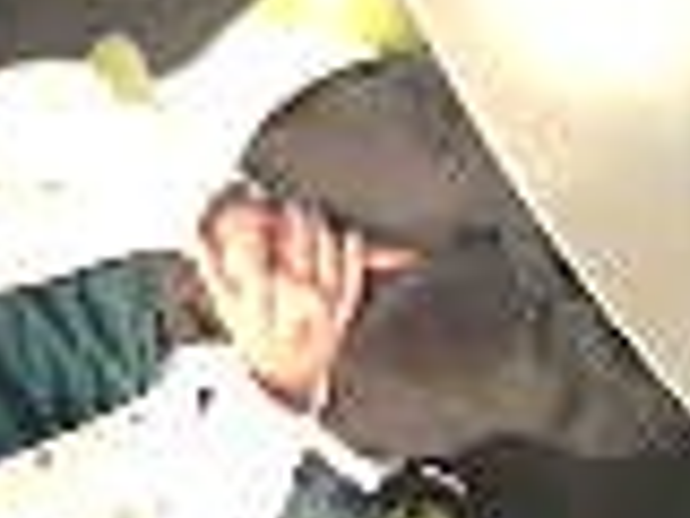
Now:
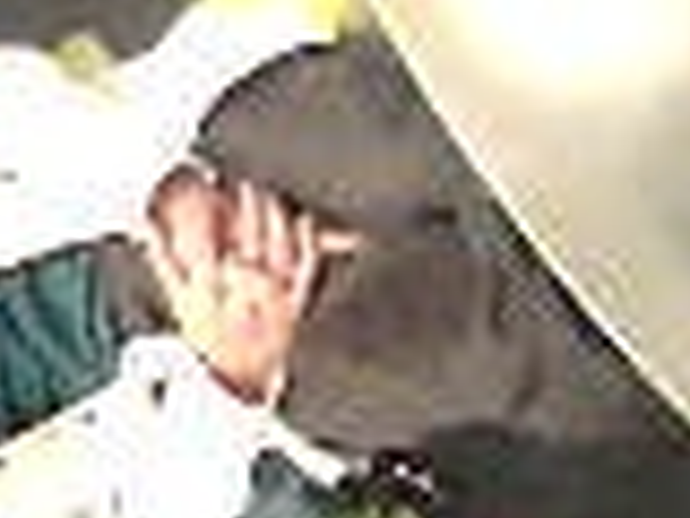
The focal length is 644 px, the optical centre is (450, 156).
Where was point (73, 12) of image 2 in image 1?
[108, 17]
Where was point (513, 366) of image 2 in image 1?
[552, 383]
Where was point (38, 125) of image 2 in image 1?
[89, 139]
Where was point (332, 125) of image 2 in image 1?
[378, 142]
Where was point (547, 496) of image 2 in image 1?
[573, 502]
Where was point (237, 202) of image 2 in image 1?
[287, 221]
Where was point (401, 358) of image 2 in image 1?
[444, 372]
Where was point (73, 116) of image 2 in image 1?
[124, 132]
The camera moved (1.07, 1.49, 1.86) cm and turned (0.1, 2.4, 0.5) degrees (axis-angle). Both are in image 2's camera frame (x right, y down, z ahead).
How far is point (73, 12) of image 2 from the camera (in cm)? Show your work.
Same point in image 1: (108, 17)
Lens distortion: too large to triangulate
Depth by eye ≈ 161.7 cm
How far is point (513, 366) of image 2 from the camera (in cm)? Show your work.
Same point in image 1: (552, 383)
Lens distortion: too large to triangulate
Depth by eye ≈ 31.2 cm
